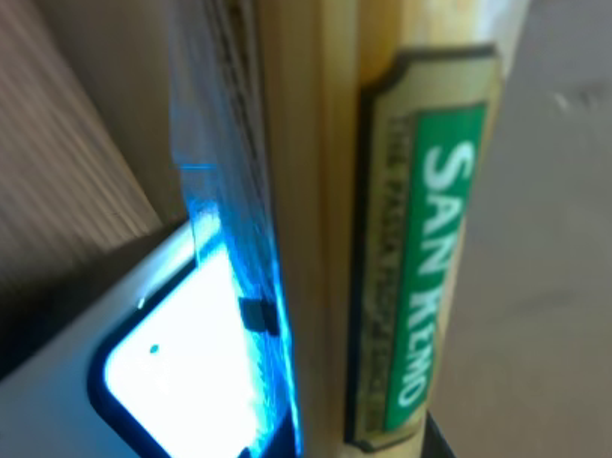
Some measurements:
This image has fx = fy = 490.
In this image, the depth of the point at [493, 386] is roughly 0.290 m.
Looking through the camera, the point at [543, 454] is about 0.299 m away.
The depth offset of the point at [86, 180] relative to the point at [21, 262] is 0.040 m.
Judging by eye, the point at [603, 410] is 0.274 m from the camera.
The distance separating the point at [603, 410] and the point at [493, 386] is roughly 0.066 m.
Along the camera's viewing axis, the point at [582, 296] is 0.251 m out.
The photo places the point at [39, 147] at a depth of 0.229 m.
